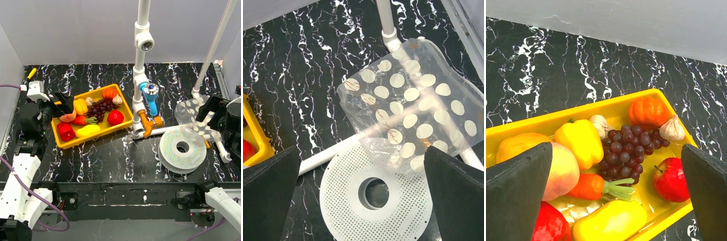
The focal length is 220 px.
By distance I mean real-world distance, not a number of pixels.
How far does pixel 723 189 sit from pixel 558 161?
0.773 feet

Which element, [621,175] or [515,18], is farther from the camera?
[515,18]

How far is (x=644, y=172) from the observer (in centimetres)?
43.5

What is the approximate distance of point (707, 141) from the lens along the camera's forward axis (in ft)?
1.752

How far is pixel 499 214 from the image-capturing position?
88 mm

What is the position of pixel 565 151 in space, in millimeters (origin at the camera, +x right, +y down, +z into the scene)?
(-57, 43, 311)

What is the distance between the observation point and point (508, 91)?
442mm

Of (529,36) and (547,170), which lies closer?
(547,170)

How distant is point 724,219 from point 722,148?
0.514 m

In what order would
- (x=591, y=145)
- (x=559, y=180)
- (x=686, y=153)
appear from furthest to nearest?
(x=591, y=145) > (x=559, y=180) > (x=686, y=153)

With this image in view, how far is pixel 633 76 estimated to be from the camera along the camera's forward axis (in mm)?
573

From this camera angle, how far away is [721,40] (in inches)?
25.89

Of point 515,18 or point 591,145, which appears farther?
point 515,18

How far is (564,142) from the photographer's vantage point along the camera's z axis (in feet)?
1.146

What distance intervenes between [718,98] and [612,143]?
430mm

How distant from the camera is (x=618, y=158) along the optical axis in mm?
378

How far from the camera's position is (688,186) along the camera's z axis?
0.435 feet

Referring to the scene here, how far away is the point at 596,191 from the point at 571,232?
68 millimetres

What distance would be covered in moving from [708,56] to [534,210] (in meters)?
0.754

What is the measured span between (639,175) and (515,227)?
0.311m

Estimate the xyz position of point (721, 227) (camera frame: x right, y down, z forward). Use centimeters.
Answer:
(4.9, 4.6, 8.9)

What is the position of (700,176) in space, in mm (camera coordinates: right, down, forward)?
(50, 30, 112)

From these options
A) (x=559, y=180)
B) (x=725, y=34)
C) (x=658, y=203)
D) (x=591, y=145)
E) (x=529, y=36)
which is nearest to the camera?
(x=559, y=180)
